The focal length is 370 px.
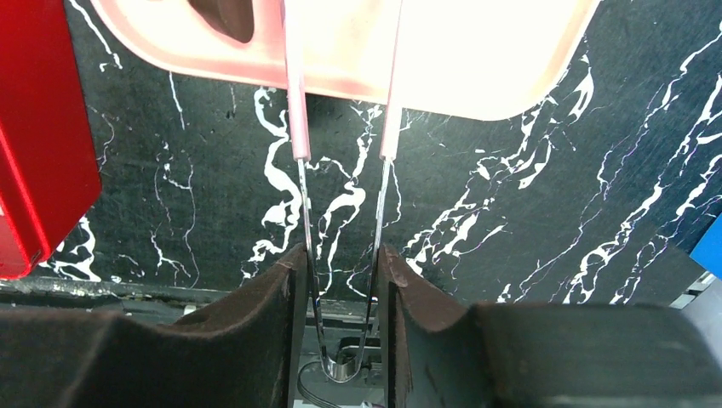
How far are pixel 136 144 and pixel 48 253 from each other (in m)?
0.068

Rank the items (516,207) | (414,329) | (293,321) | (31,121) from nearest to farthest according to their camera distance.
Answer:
(414,329), (293,321), (31,121), (516,207)

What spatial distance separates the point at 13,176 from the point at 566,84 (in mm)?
269

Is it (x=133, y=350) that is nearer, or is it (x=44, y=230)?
(x=133, y=350)

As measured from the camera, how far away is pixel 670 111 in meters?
0.227

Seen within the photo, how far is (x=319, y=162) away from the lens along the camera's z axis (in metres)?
0.221

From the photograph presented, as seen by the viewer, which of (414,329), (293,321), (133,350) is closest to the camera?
(133,350)

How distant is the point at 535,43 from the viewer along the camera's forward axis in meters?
0.189

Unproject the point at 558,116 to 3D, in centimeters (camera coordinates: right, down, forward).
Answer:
(11.8, -5.5, 22.0)

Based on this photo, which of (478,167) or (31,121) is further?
(478,167)

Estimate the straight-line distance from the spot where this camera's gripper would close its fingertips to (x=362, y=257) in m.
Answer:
0.124

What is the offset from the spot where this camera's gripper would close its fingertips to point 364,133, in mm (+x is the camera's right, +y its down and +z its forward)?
(10, -61, 64)

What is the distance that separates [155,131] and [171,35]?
5.4 cm

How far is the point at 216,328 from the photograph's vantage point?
0.062m

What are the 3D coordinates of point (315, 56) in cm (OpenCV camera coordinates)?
(-2.3, -7.5, 18.2)

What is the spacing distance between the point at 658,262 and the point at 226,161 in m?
0.357

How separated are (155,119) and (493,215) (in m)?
0.220

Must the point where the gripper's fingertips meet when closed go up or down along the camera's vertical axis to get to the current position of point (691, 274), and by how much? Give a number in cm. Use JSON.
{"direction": "down", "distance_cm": 4.3}

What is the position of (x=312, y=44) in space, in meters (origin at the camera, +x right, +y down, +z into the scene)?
(-0.024, -0.079, 0.179)

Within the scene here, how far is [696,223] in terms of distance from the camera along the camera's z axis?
11.44 inches

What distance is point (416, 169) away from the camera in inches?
9.12

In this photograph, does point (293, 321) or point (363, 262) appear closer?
point (293, 321)

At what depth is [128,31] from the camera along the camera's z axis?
16.1cm

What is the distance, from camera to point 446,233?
26.6 centimetres

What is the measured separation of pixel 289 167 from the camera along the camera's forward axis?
0.221 metres

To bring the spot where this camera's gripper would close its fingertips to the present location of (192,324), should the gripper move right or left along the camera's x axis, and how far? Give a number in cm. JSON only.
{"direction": "left", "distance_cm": 2.3}

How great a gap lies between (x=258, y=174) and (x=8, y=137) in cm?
11.0
